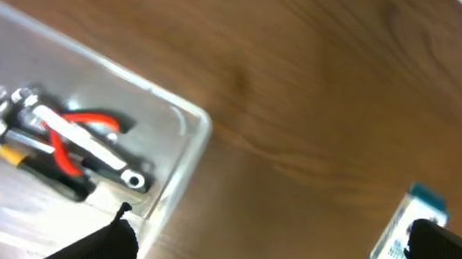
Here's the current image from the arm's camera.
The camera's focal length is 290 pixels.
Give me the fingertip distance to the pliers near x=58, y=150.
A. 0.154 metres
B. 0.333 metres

B

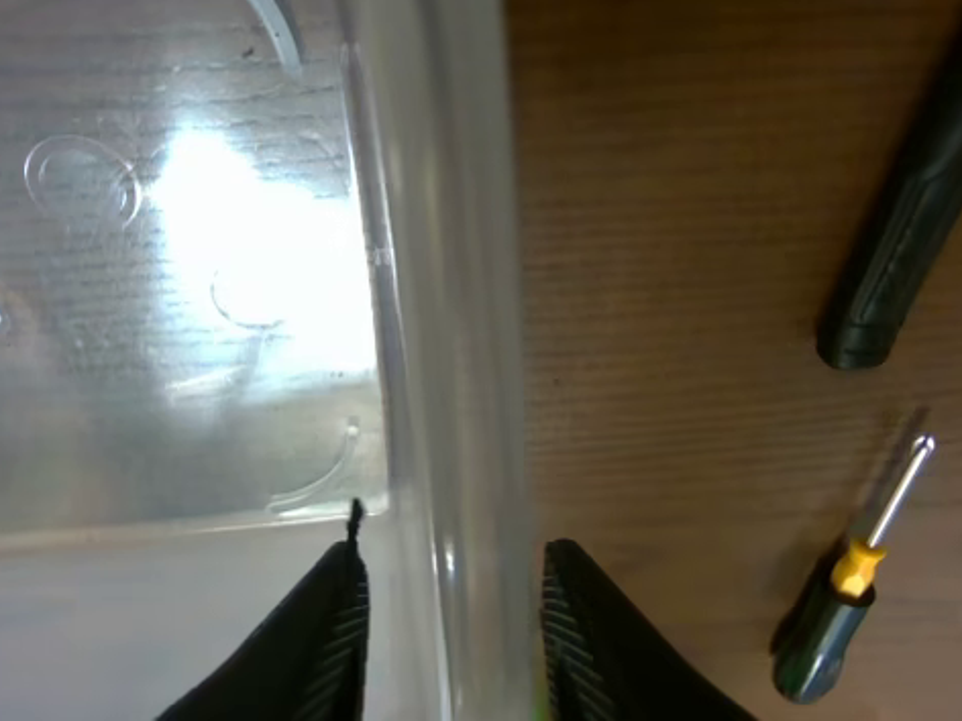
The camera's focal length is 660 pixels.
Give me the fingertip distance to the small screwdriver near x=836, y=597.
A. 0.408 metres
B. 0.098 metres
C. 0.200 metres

C

